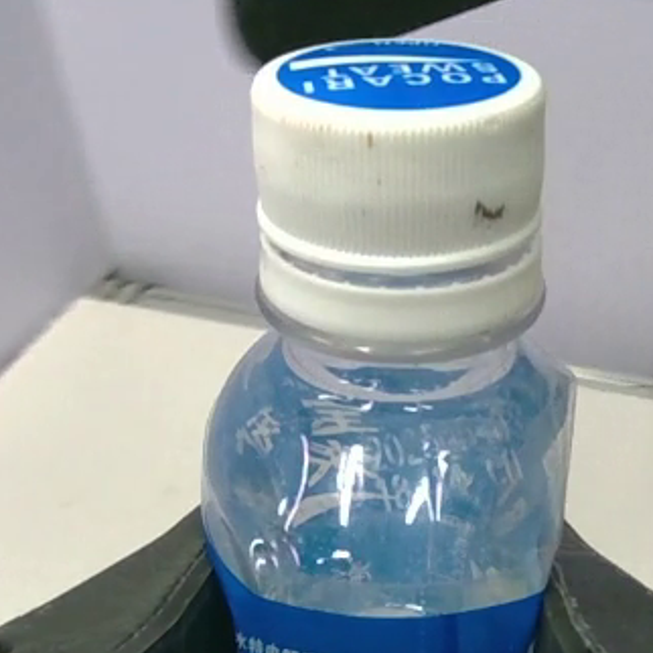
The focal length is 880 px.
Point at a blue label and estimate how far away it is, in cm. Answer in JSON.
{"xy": [398, 74], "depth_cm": 8.6}
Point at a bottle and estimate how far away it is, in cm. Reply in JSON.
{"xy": [386, 434], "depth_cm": 9.2}
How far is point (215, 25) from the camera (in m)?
0.823
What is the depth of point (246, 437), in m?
0.097
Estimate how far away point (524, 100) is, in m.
0.083
